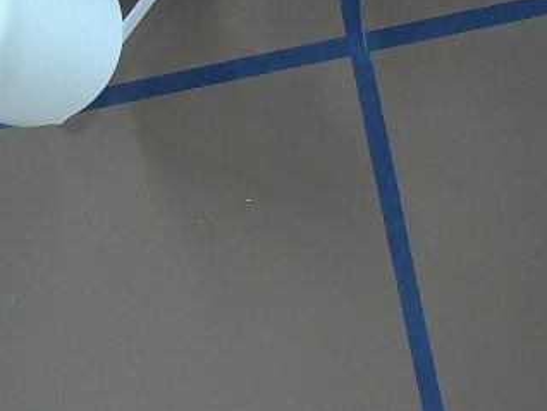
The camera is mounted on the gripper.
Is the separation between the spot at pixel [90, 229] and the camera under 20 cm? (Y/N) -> N
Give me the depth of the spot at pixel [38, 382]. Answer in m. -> approx. 0.410 m
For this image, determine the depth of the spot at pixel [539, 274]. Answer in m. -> approx. 0.379 m
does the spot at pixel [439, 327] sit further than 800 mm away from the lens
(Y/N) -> N
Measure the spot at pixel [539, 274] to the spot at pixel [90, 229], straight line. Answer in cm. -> approx. 21.9 cm
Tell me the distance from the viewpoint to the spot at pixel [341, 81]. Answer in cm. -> approx. 38.4 cm
